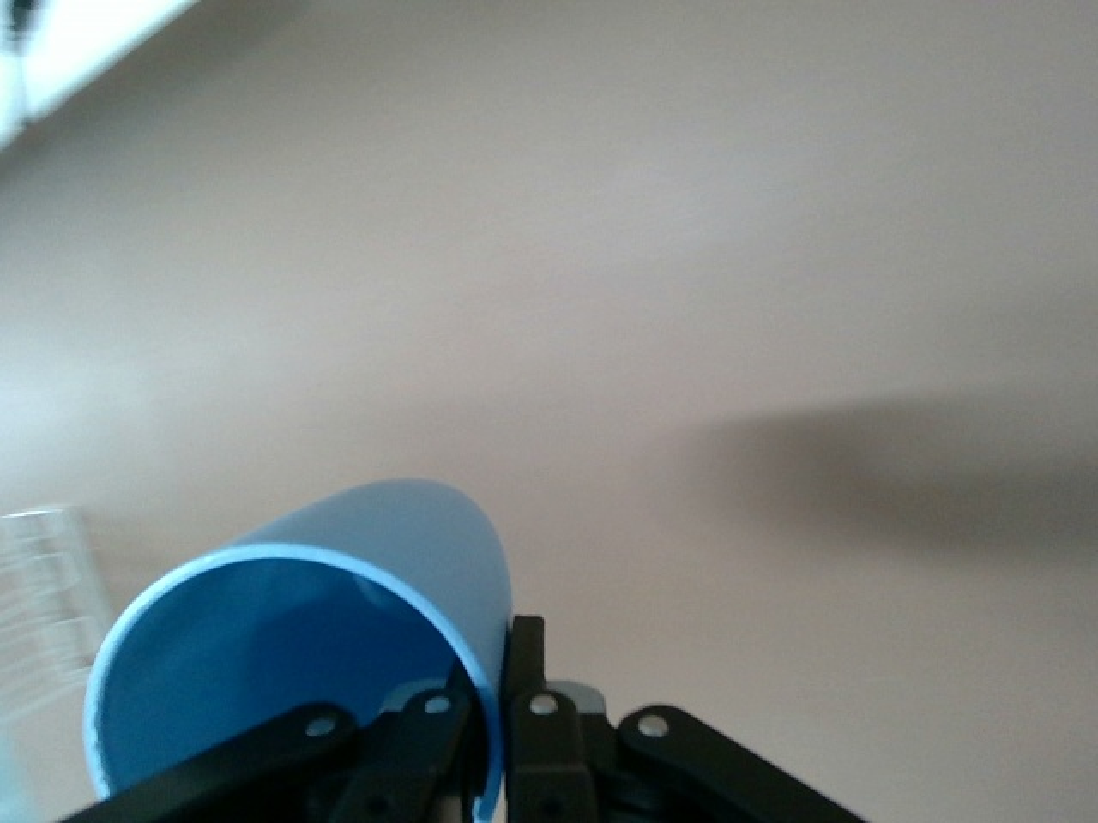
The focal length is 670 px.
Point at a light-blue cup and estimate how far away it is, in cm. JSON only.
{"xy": [355, 599], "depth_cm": 20.7}
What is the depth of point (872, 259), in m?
0.302
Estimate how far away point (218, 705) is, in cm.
16.0
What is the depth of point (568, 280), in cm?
38.2
